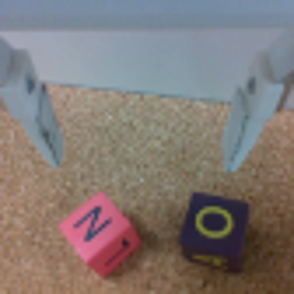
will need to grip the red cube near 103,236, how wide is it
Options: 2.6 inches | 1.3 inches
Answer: 1.3 inches
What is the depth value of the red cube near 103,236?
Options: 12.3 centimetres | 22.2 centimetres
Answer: 22.2 centimetres
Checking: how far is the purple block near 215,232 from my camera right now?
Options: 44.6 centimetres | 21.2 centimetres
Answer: 21.2 centimetres
